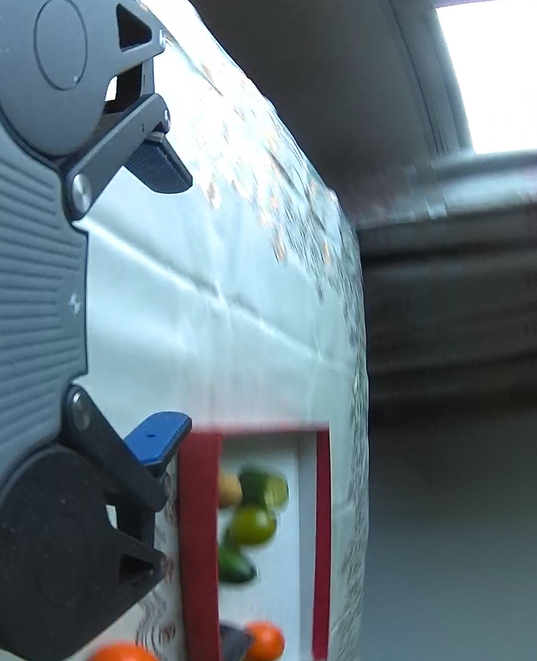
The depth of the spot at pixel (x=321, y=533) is 13.5 inches.
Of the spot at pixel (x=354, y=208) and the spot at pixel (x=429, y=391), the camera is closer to the spot at pixel (x=354, y=208).
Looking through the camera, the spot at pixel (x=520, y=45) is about 19.0 inches away.
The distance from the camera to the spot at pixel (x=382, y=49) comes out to 22.8 inches.
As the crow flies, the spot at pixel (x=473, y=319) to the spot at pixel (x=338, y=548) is 24.8 inches.
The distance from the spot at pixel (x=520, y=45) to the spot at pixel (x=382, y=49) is 13.2 inches.
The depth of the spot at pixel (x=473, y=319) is 31.7 inches.
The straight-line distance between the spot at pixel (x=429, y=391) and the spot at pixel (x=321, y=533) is 36.1 inches.
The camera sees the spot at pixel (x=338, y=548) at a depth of 17.6 inches.
